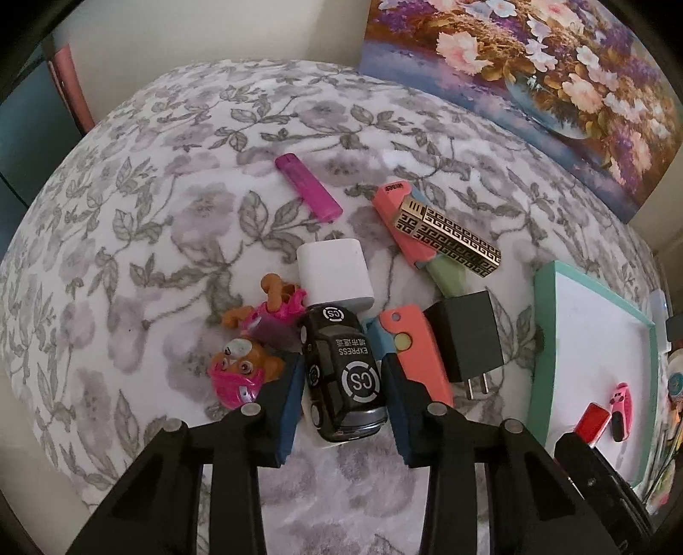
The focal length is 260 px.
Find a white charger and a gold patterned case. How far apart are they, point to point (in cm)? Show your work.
White charger: pixel (333, 270), depth ≈ 15.5 cm
Gold patterned case: pixel (418, 220), depth ≈ 15.6 cm
Offset in the image plane ≈ 6.3 cm
Depth offset = 15.6 − 15.5 = 0.1 cm
Distance = √(offset in the image plane² + depth offset²) = √(6.3² + 0.1²) = 6.3 cm
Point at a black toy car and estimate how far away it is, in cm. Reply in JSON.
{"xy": [342, 374], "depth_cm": 10.9}
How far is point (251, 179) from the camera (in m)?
0.21
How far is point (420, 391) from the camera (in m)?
0.09
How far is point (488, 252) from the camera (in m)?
0.16
